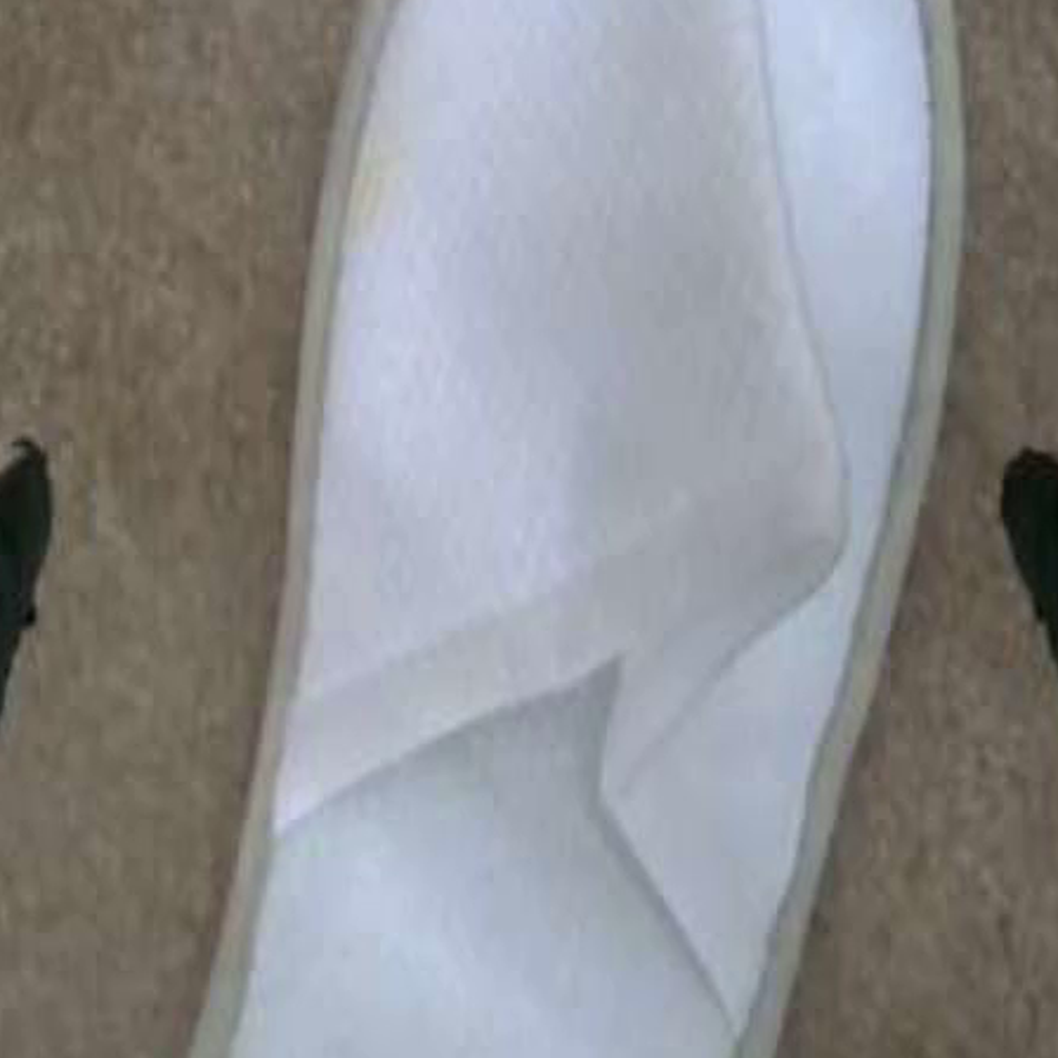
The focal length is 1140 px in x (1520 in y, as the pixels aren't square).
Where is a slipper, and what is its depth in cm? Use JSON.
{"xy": [627, 478], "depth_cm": 17.7}
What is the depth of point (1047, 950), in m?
0.189
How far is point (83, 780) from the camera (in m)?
0.211
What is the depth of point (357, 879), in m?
0.191
